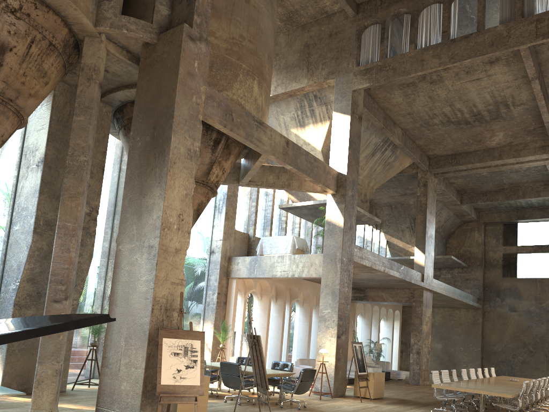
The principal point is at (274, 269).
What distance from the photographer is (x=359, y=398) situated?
12917 mm

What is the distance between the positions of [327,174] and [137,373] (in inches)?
321

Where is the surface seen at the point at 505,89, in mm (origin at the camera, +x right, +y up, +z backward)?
(6923, 5396, -14100)

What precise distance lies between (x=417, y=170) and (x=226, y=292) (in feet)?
32.7

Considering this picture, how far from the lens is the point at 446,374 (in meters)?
11.8

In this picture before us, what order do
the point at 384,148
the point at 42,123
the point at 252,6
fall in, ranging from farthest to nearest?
the point at 384,148 > the point at 252,6 > the point at 42,123

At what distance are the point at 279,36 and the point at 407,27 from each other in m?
4.48

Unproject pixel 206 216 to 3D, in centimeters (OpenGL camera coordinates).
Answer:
(-901, 707, -6259)

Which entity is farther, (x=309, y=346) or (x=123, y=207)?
(x=309, y=346)

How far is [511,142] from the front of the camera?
1769 cm

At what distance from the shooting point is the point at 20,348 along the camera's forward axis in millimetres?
9267

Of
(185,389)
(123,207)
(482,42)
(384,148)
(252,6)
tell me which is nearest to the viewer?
(185,389)

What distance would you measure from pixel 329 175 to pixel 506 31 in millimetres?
5435

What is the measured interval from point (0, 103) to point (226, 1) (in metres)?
5.33

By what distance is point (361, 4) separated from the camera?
14072 millimetres

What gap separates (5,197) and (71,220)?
3865cm

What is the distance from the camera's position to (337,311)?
13.0 m

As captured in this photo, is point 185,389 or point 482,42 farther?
point 482,42

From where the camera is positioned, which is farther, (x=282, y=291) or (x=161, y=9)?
(x=282, y=291)

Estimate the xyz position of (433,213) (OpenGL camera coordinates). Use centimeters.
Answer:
(679, 241, -2012)

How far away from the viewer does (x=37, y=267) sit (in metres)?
9.35

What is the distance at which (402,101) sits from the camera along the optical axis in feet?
50.3

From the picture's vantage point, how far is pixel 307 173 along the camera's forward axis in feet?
40.3
